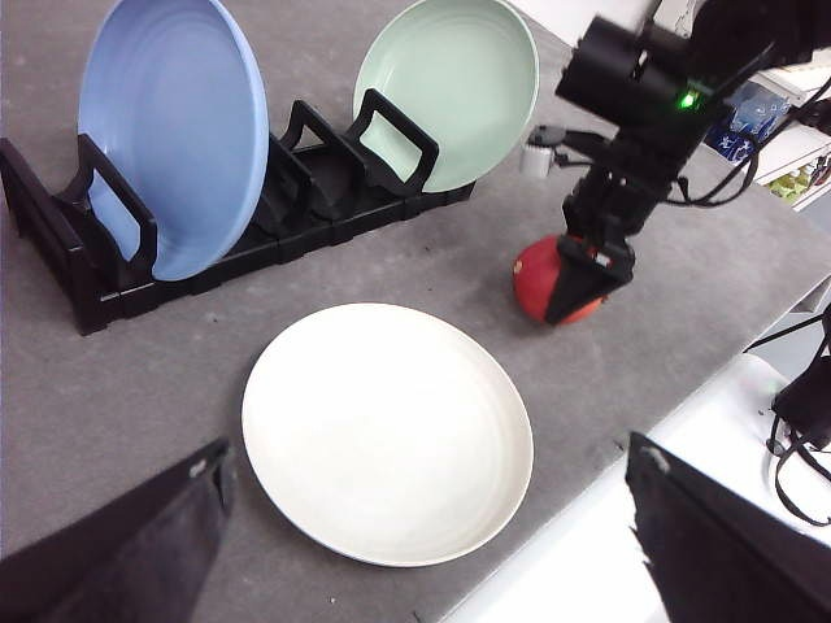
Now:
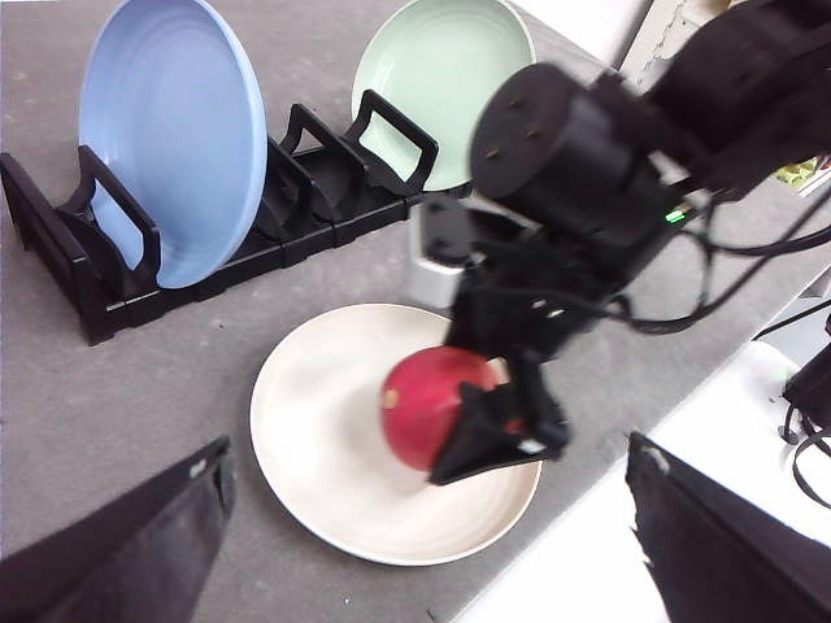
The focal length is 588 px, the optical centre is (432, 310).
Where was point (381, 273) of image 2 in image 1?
[377, 273]
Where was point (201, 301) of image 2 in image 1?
[197, 295]
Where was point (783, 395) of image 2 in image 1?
[772, 407]
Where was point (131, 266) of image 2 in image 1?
[127, 257]
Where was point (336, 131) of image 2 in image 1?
[337, 129]
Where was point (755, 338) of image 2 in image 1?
[746, 350]
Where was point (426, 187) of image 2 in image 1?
[425, 188]
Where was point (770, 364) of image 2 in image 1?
[760, 376]
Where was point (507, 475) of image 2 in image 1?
[497, 480]
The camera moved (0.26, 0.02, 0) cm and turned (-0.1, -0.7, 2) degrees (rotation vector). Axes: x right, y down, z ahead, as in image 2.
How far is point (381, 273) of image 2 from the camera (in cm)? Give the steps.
In image 1: (377, 273)
Lens distortion: small
With the camera's turn undone = (377, 273) rotated by (0.1, 0.7, -2) degrees = (383, 274)
Disparity in x = 383 - 381 = 2 px, too small to triangulate
Depth: about 53.5 cm
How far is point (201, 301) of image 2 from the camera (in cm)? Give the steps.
In image 1: (197, 295)
Lens distortion: small
With the camera's turn undone = (197, 295) rotated by (0.1, 0.7, -2) degrees = (205, 302)
Disparity in x = 205 - 201 = 4 px, too small to triangulate
Depth: about 45.8 cm
